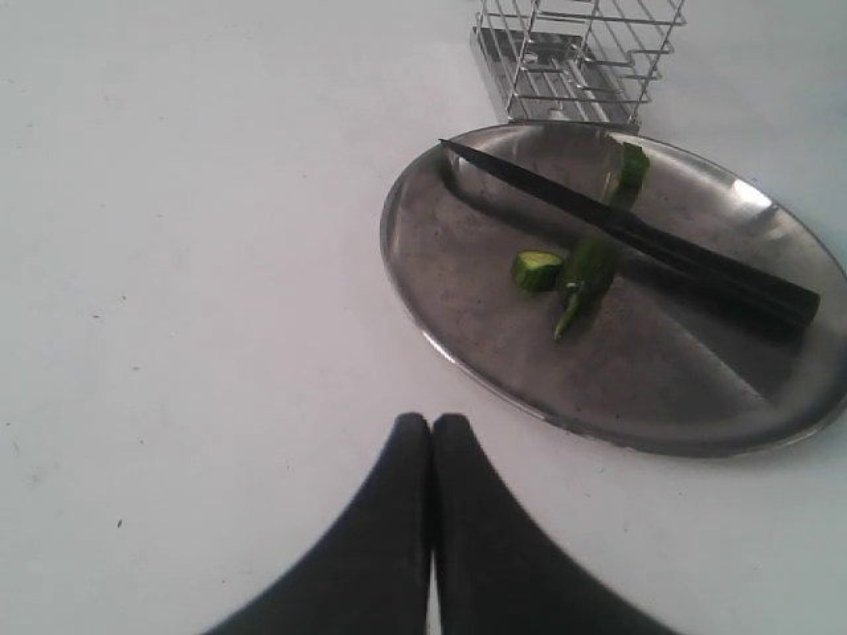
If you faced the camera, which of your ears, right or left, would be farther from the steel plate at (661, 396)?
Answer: Right
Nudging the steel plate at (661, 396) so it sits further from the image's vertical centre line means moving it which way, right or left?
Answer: Right
